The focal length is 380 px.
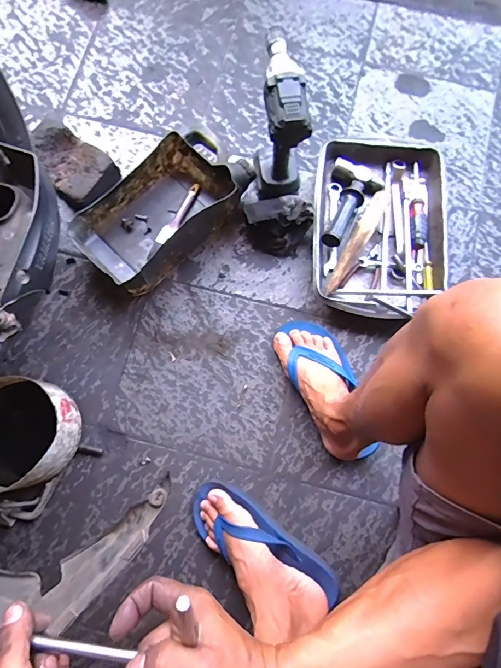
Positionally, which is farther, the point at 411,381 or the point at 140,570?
the point at 140,570

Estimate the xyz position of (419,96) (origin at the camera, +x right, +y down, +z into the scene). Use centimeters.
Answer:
(37.6, -53.0, 84.1)

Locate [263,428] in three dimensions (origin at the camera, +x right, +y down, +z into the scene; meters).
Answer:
(0.024, 0.168, 0.673)

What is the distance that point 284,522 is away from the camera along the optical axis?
0.641 m

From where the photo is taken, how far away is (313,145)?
0.800 m

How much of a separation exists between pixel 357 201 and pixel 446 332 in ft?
1.751

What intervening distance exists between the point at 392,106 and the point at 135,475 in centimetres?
92.3

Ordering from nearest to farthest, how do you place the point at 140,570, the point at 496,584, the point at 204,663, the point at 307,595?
the point at 204,663, the point at 496,584, the point at 307,595, the point at 140,570

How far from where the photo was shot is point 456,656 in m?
0.293

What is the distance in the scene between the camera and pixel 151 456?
65.6 cm

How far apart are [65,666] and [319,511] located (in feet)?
1.429

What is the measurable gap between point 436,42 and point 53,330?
1086mm

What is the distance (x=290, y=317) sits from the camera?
2.342 ft

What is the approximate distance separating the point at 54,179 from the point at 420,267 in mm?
721

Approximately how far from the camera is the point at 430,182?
757mm

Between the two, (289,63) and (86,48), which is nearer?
(289,63)

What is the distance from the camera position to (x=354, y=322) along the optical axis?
702mm

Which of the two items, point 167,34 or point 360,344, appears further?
point 167,34

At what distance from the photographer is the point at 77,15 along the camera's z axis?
864 millimetres

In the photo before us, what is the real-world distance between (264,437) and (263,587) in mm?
225

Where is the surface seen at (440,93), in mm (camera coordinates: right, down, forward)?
(428, -542, 849)

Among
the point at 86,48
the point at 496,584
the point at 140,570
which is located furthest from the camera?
the point at 86,48

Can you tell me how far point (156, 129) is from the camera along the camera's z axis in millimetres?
798
